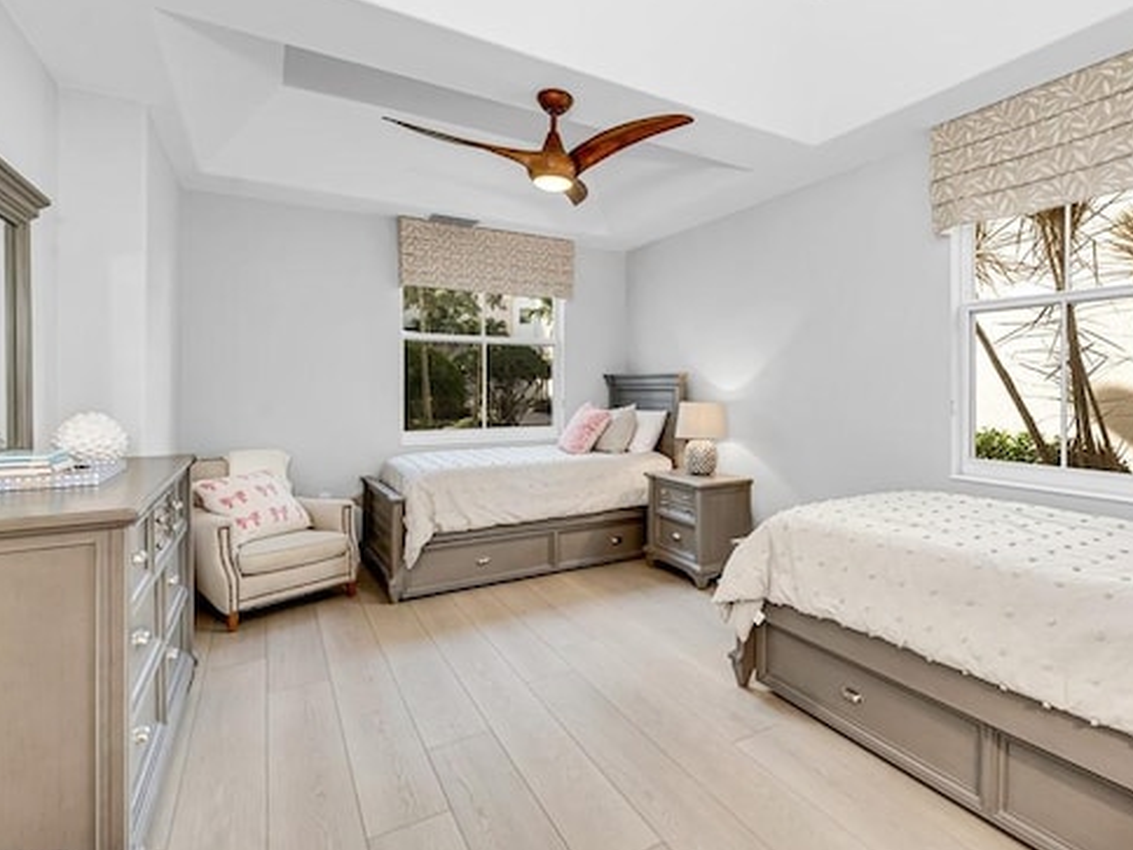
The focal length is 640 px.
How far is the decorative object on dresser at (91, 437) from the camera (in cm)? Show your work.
Endpoints: (52, 438), (129, 438)
Actual span ≈ 27.3 cm
Apparent span = 129 - 52 = 77 px
Distance from the camera = focal length · actual span / apparent span = 640 · 27.3 / 77 = 226.9 cm
